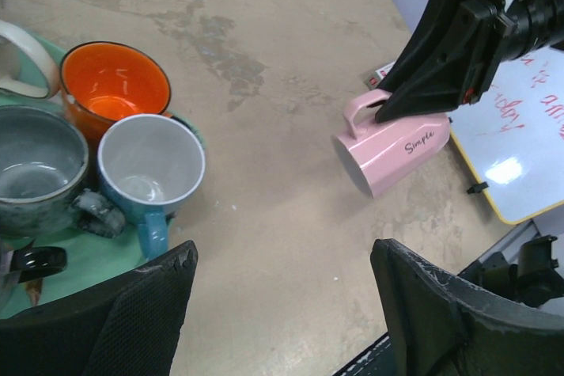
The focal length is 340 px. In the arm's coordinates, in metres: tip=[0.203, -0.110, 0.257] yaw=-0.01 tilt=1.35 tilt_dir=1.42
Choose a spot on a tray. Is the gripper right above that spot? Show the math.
Tray: at (103, 257)
Going straight down, the gripper lands at: (174, 313)
Offset right in the image ≈ -0.073 m
Offset up in the image ≈ 0.043 m
Image right, in the arm's axes = (cos(yaw), sin(yaw)) = (cos(-0.01), sin(-0.01)) = (1.000, -0.010)
Image up, in the arm's axes = (-sin(yaw), cos(yaw)) = (0.010, 1.000)
Move = offset right × image right + offset up × image up = -0.073 × (1.000, -0.010) + 0.043 × (0.010, 1.000) = (-0.073, 0.044) m
Target = tip + move = (0.203, -0.110) + (-0.073, 0.044) = (0.130, -0.066) m
Length of the move = √((-0.073)² + 0.044²) = 0.085 m
Lined up (within 0.02 m)? 0.085 ≥ 0.02, so no
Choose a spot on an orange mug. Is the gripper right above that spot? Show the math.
Orange mug: at (115, 82)
Going straight down, the gripper lands at: (174, 313)
Offset right in the image ≈ -0.105 m
Offset up in the image ≈ 0.205 m
Image right, in the arm's axes = (cos(yaw), sin(yaw)) = (cos(-0.01), sin(-0.01)) = (1.000, -0.010)
Image up, in the arm's axes = (-sin(yaw), cos(yaw)) = (0.010, 1.000)
Move = offset right × image right + offset up × image up = -0.105 × (1.000, -0.010) + 0.205 × (0.010, 1.000) = (-0.103, 0.206) m
Target = tip + move = (0.203, -0.110) + (-0.103, 0.206) = (0.100, 0.096) m
Length of the move = √((-0.103)² + 0.206²) = 0.230 m
Lined up (within 0.02 m)? 0.230 ≥ 0.02, so no
